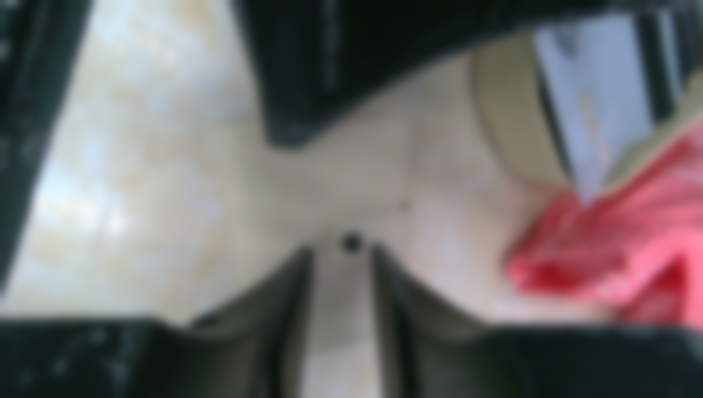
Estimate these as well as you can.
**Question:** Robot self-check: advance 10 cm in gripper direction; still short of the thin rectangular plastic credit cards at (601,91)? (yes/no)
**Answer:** no

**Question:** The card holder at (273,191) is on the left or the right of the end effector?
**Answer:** left

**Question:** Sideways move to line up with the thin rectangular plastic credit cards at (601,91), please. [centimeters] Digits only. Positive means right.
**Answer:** +12

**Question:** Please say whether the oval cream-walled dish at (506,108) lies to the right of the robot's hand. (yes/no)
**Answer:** yes

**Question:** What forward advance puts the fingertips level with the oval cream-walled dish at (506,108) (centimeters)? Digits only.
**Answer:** 6

